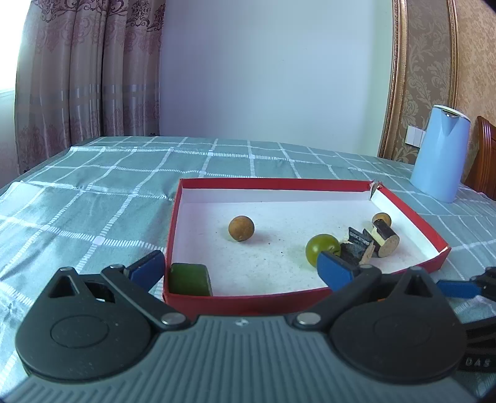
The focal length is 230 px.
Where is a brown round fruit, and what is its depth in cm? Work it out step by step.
Pixel: (241, 228)
Edge pixels: (232, 238), (250, 219)
Apparent size = sqrt((250 - 232)^2 + (238 - 219)^2) = 26 px
Physical size: about 2.7 cm
Depth = focal length * physical size / apparent size = 230 * 2.7 / 26 = 23.9 cm
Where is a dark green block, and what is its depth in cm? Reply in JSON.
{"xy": [190, 278], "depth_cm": 15.2}
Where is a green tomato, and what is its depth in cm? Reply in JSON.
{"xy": [320, 244], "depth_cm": 20.6}
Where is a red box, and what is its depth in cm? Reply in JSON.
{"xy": [248, 300], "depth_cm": 13.9}
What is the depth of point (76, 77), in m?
0.607
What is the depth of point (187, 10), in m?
0.941
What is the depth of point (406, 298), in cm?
5.9
